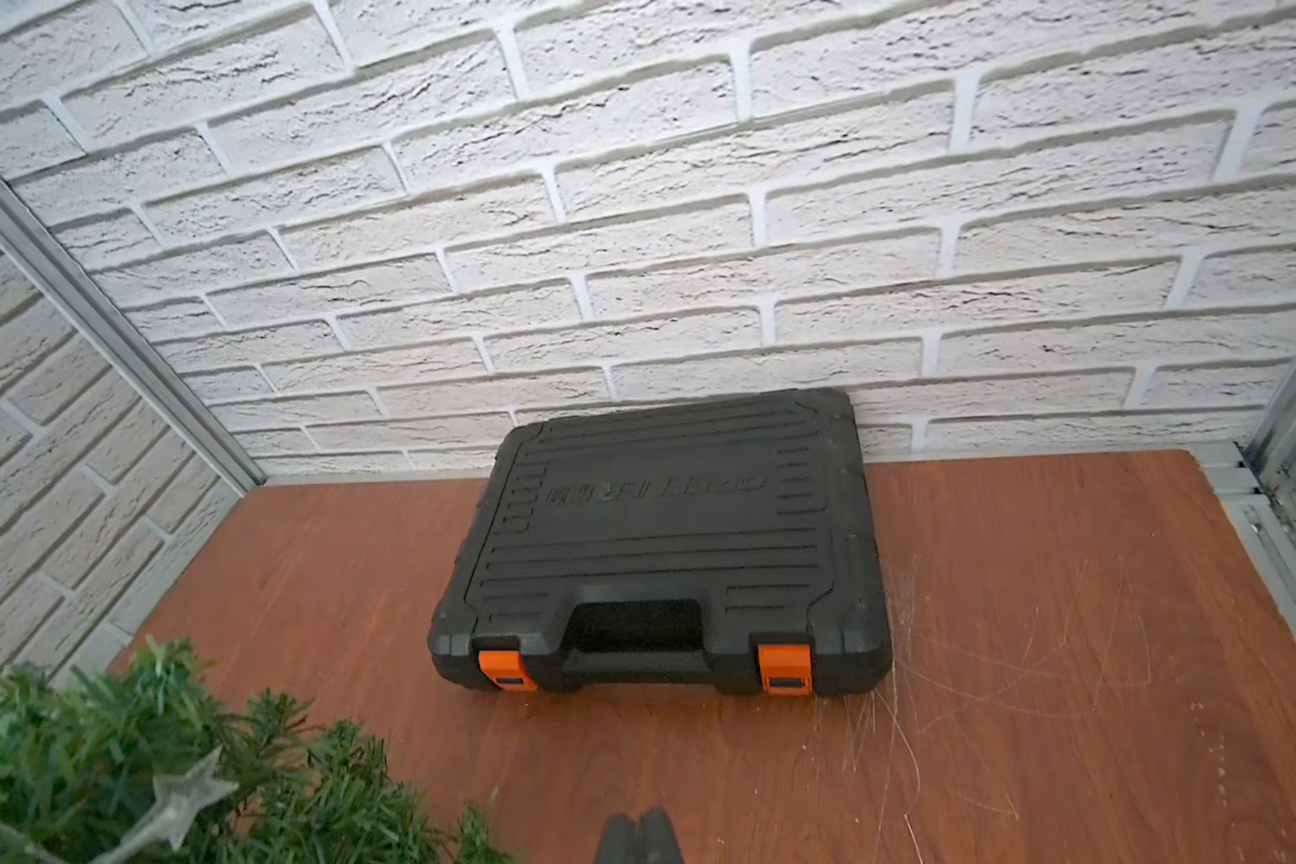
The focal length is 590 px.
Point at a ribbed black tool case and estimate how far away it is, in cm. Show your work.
Pixel: (672, 551)
Endpoints: (465, 542), (874, 542)
Span in pixels = 874 − 465 = 409 px
True span ≈ 34.9 cm
Distance = focal length × true span / span in pixels = 590 × 34.9 / 409 = 50.3 cm
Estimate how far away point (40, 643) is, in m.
0.66
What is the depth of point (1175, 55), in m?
0.35
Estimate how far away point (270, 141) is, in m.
0.51
